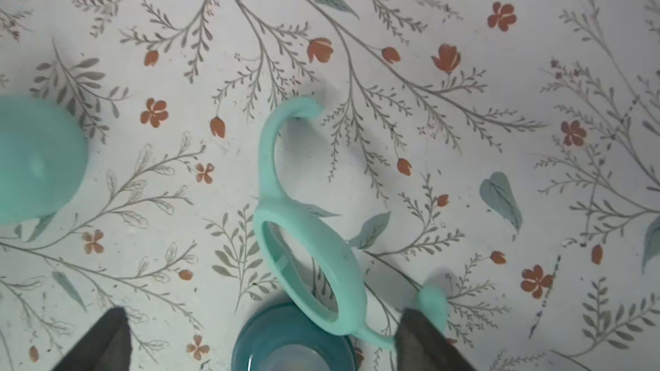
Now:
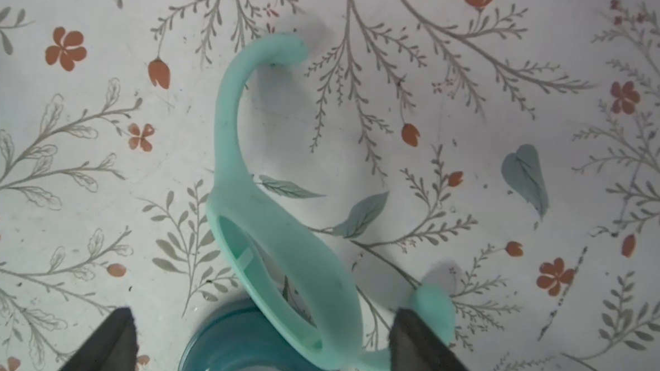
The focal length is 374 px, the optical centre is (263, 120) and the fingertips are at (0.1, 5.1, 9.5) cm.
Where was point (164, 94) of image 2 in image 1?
[220, 141]
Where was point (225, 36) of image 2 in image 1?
[263, 99]
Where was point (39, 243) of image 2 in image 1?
[130, 253]
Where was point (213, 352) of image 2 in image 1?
[258, 337]
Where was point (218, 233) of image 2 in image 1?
[261, 242]
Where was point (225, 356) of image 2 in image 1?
[268, 338]
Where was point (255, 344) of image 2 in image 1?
[291, 329]
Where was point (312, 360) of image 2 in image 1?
[334, 332]
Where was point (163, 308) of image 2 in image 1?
[220, 305]
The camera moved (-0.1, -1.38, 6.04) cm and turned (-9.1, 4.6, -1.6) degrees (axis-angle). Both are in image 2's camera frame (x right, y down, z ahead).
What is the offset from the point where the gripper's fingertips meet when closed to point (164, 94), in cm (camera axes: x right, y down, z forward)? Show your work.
In image 1: (220, 141)
Lens distortion: small
Without the rotation = (220, 141) rotated by (9.1, -4.6, 1.6) degrees = (189, 80)
Parallax in x = 189 - 164 = 25 px
Pixels from centre = 189 - 263 = -74 px
Depth = (focal length × move right - pixels from centre × move ahead) / parallax = (374 × (-0.1) - (-74) × 6.04) / 25 = (-37.4 - (-446.96)) / 25 = 409.56 / 25 = 16.4 cm
Right of the camera = (x - centre x) × depth / focal length = (164 - 263) × 16.4 / 374 = -4.3 cm
Down from the camera = (y - centre y) × depth / focal length = (94 - 120) × 16.4 / 374 = -1.1 cm
Offset = (right, down, depth) - fingertips = (-4.3, -1.1, 16.4) - (0.1, 5.1, 9.5) = (-4.4, -6.2, 6.9) cm
Between the fingers? no
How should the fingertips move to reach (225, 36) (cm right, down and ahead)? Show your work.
In image 1: (263, 99)
Lens distortion: small
Without the rotation = (263, 99) rotated by (9.1, -4.6, 1.6) degrees = (234, 38)
Parallax in x = 234 - 225 = 9 px, too small to triangulate
Estimated depth ≈ 15.8 cm
Right of the camera ≈ -1.6 cm
Down from the camera ≈ -3.3 cm
Offset = (right, down, depth) - fingertips = (-1.6, -3.3, 15.8) - (0.1, 5.1, 9.5) = (-1.7, -8.4, 6.3) cm
Between the fingers? no
